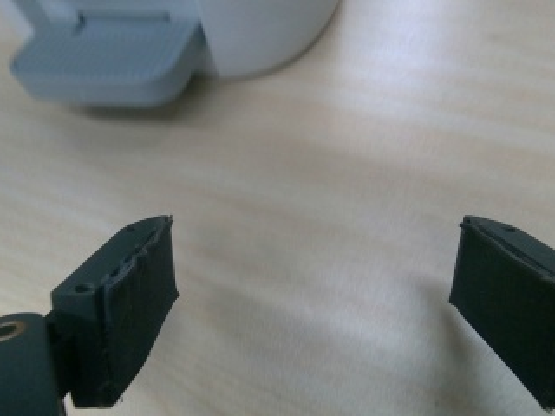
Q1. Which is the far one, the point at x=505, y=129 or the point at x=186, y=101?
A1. the point at x=186, y=101

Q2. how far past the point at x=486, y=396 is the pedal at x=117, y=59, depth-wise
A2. 3.2cm

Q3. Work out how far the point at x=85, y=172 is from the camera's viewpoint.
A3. 15.2cm

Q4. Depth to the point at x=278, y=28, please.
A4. 15.1cm

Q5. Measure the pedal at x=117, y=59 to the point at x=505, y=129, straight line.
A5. 14.5cm

